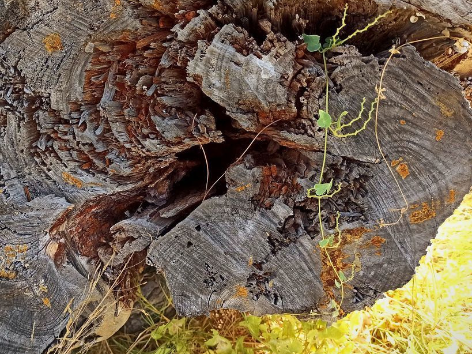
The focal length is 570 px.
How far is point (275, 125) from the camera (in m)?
0.634
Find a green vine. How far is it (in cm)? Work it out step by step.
Location: (338, 133)
Edges: (333, 312), (345, 4)
Apparent size = sqrt((345 - 333)^2 + (312 - 4)^2) = 308 px
Real size ≈ 32.0 cm
Distance from the camera = focal length * real size / apparent size = 570 * 32.0 / 308 = 59.2 cm
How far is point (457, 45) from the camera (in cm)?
58.2
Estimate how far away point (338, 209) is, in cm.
62.9
